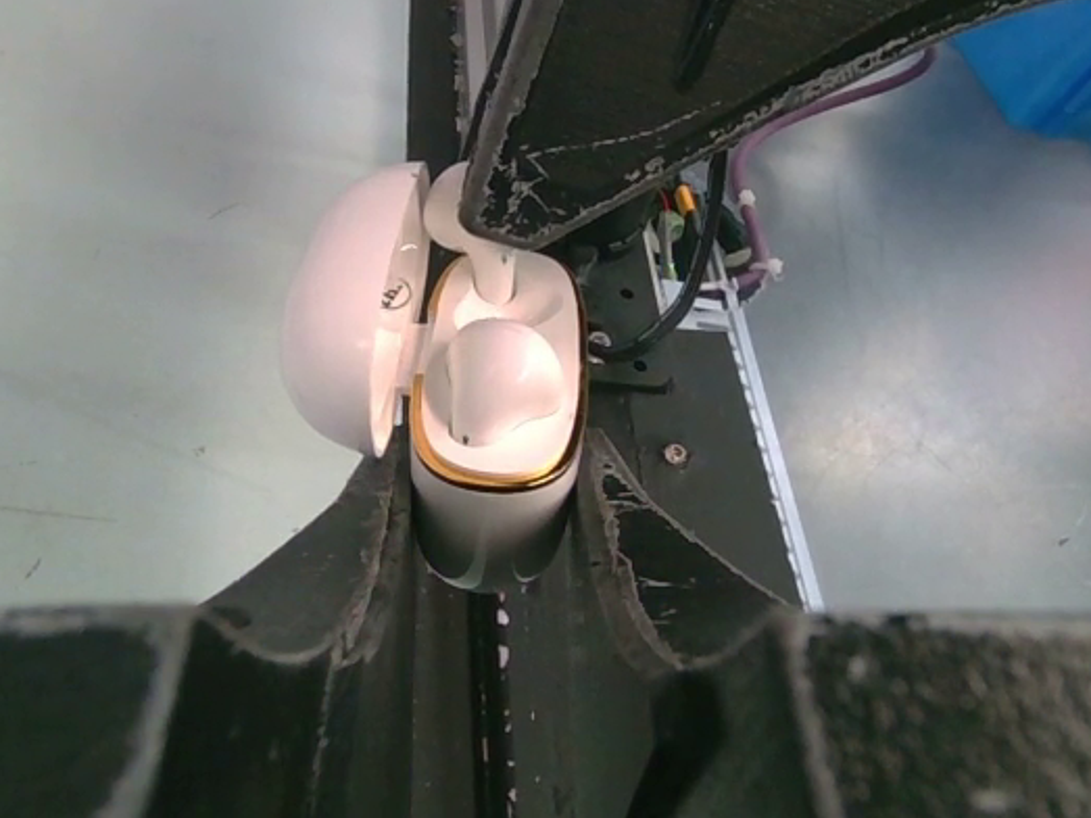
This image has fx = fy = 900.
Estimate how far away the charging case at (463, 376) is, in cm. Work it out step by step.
Real size: about 4.6 cm
Edge pixels: (324, 215), (567, 496)
Size in the image = sqrt((567 - 324)^2 + (496 - 215)^2) = 371 px
Depth = focal length * real size / size in the image = 900 * 4.6 / 371 = 11.2 cm
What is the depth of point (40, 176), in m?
0.37
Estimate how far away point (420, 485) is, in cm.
10.9
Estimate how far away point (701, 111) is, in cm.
11.7
